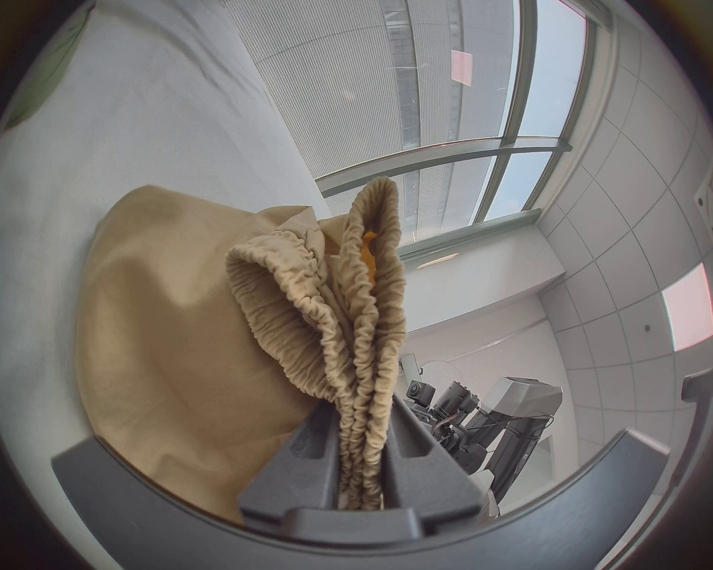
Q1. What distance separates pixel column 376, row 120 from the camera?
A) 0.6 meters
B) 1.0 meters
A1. B

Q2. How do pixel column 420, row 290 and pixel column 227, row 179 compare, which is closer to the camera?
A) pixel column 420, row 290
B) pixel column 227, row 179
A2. B

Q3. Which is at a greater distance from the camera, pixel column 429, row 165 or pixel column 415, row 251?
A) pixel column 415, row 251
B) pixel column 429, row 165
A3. A

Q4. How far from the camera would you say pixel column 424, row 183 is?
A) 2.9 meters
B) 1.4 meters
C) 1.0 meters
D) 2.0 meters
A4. B

